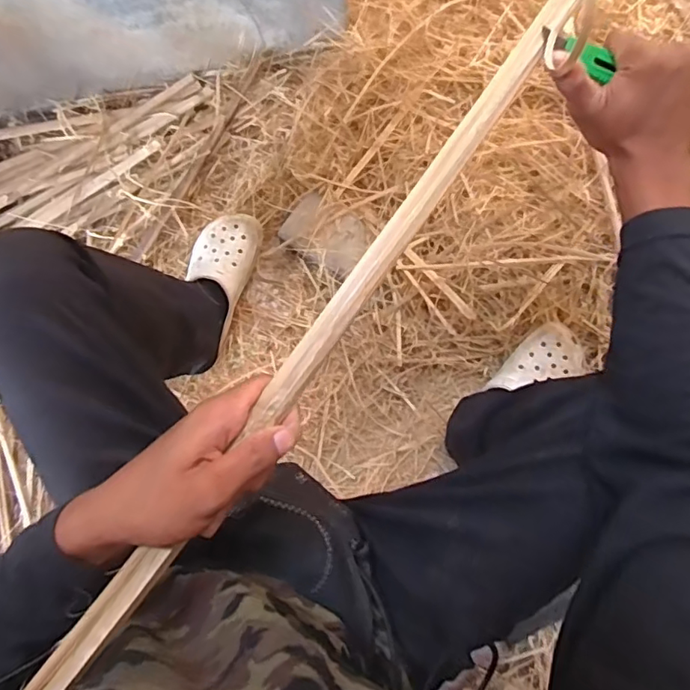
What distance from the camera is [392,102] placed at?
0.849 meters

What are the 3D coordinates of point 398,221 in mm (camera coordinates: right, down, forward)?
(35, -80, 336)

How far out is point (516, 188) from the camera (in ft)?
2.708

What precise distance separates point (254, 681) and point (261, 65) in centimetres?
89.4

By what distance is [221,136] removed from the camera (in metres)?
0.892

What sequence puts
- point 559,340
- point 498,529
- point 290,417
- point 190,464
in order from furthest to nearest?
point 559,340 → point 498,529 → point 290,417 → point 190,464

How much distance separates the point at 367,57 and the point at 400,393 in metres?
0.564

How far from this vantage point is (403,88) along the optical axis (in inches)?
33.17

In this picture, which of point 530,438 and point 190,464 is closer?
point 190,464

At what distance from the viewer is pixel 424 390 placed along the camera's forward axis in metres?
0.885

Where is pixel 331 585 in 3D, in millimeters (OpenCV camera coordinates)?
(-12, 207, 496)

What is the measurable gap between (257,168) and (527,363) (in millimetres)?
543

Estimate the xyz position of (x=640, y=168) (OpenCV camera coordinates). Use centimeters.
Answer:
(21.6, -13.0, 37.9)

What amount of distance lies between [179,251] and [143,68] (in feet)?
1.078

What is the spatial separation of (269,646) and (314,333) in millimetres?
190

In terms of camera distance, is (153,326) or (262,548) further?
(153,326)

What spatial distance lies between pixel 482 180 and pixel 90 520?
0.748 meters

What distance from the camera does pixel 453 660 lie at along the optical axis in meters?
0.513

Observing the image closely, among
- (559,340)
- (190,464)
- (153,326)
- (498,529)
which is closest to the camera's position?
(190,464)

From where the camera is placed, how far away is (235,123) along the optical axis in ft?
2.929

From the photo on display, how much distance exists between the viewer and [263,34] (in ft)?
2.920

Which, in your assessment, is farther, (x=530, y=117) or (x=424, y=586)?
(x=530, y=117)

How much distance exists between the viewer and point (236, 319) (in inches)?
35.21
